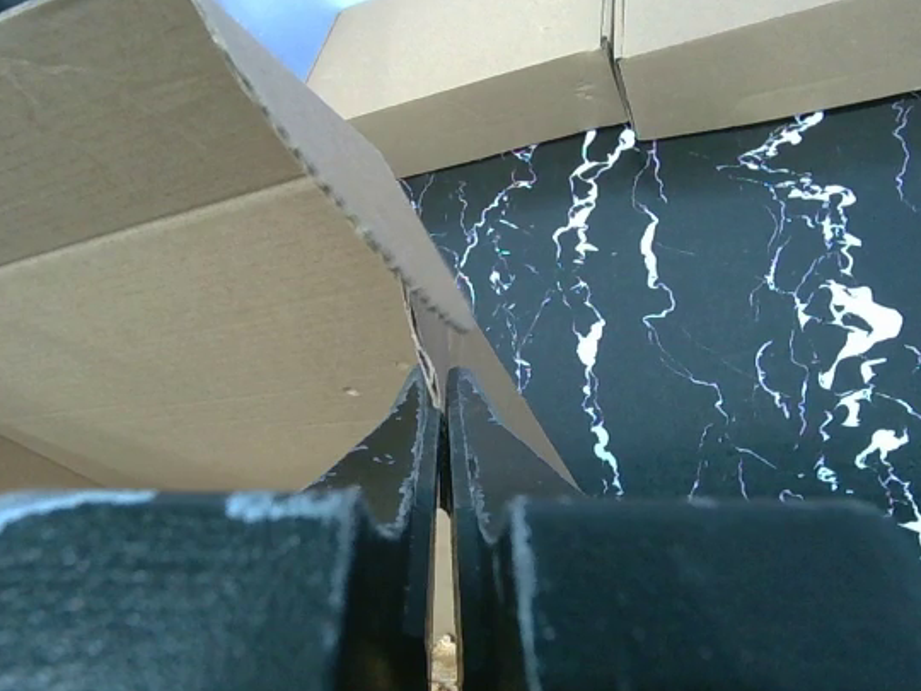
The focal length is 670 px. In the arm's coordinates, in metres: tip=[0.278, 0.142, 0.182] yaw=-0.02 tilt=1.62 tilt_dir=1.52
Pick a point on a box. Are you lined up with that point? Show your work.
Box: at (483, 60)
Going straight down, the gripper lands at: (637, 616)
Gap right in the image ≈ -0.020 m
Gap up in the image ≈ 0.343 m
Image right, in the arm's axes = (cos(yaw), sin(yaw)) = (cos(-0.02), sin(-0.02)) = (1.000, -0.020)
Image up, in the arm's axes = (-sin(yaw), cos(yaw)) = (0.020, 1.000)
Move = gap right × image right + gap up × image up = -0.020 × (1.000, -0.020) + 0.343 × (0.020, 1.000) = (-0.013, 0.343) m
Target = tip + move = (0.278, 0.142) + (-0.013, 0.343) = (0.265, 0.485) m
Length of the move = √((-0.013)² + 0.343²) = 0.343 m
Lined up (within 0.02 m)? 0.343 ≥ 0.02, so no
